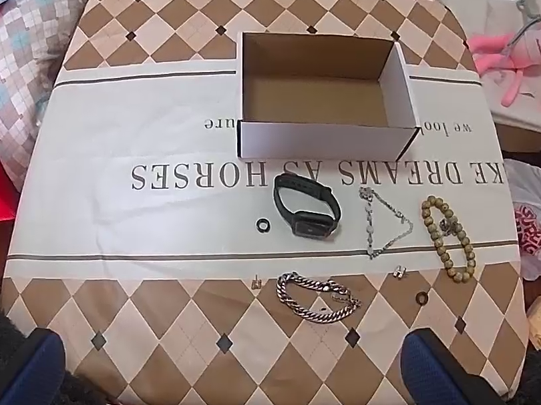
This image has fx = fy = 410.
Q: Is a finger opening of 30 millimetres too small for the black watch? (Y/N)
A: Y
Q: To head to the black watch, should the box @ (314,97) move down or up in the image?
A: down
